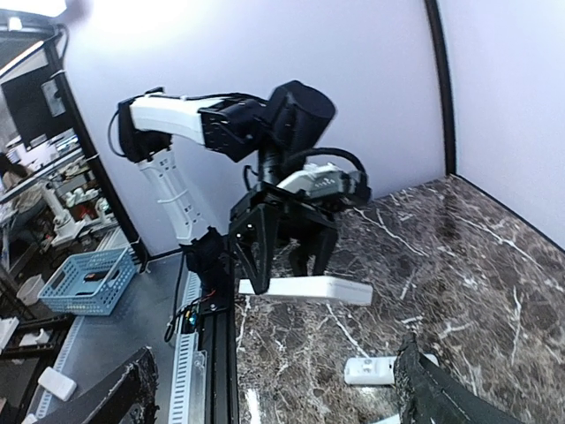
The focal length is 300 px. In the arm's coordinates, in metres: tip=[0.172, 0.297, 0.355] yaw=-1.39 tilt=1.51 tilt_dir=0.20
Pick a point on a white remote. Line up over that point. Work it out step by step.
White remote: at (364, 371)
Spot straight below the gripper: below the image
Offset right in the image: about 0.056 m
Offset up in the image: about 0.172 m
Image right, in the arm's axes = (cos(yaw), sin(yaw)) = (cos(-1.39), sin(-1.39)) = (0.180, -0.984)
Image up, in the arm's axes = (-sin(yaw), cos(yaw)) = (0.984, 0.180)
Move = offset right * image right + offset up * image up = 0.056 * (0.180, -0.984) + 0.172 * (0.984, 0.180) = (0.179, -0.024) m
Target = tip + move = (0.172, 0.297) + (0.179, -0.024) = (0.351, 0.273) m
Distance to move = sqrt(0.179^2 + (-0.024)^2) = 0.181 m
Lined up already (within 0.02 m)? 0.181 >= 0.02, so no
